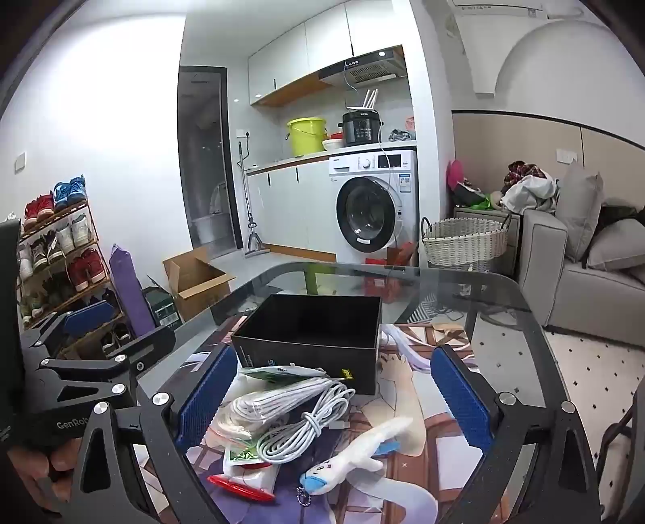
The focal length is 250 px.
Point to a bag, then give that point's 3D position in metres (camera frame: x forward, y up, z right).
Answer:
(262, 403), at (0.196, -0.112, -0.064)

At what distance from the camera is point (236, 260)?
7.789ft

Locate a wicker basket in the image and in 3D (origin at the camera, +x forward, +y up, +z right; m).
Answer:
[464,242], at (1.028, 0.172, 0.603)

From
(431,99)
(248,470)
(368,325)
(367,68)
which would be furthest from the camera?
(367,68)

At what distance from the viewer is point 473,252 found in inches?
40.83

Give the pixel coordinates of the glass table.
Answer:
(504,306)

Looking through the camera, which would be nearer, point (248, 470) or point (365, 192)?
point (248, 470)

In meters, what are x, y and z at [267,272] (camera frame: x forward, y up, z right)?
(0.732, 0.020, -0.201)

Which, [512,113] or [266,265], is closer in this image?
[512,113]

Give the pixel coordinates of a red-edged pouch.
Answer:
[242, 488]

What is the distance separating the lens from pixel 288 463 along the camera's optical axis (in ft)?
0.63

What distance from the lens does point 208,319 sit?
0.51 m

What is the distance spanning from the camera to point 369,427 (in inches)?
9.04

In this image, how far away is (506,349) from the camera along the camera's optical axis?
31.6 cm

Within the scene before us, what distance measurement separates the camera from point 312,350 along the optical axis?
263 mm

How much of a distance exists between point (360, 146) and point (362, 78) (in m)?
0.89

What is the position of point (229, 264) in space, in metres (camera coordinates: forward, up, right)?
(2.300, 0.151, -1.040)

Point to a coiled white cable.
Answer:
[306,423]

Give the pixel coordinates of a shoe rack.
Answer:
(57,262)

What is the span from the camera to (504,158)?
131.2cm

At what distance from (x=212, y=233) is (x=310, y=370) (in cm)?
254.0

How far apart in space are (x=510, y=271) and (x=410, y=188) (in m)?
0.81

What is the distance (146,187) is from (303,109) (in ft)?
6.16
